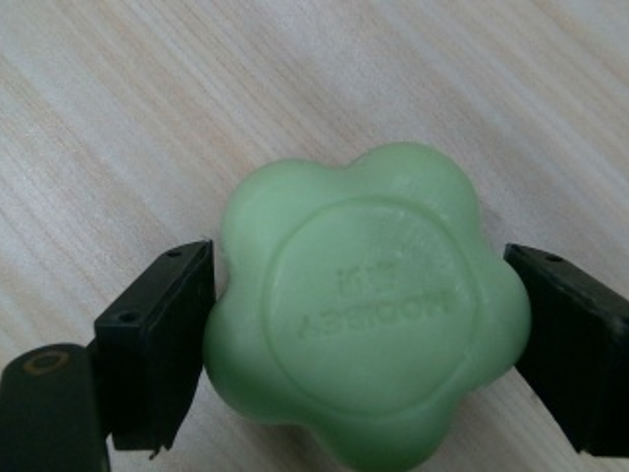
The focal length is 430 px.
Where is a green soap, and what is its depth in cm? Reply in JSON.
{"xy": [368, 321], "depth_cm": 6.5}
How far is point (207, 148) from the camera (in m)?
0.113
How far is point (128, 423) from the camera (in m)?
0.065
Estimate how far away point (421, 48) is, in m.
0.116
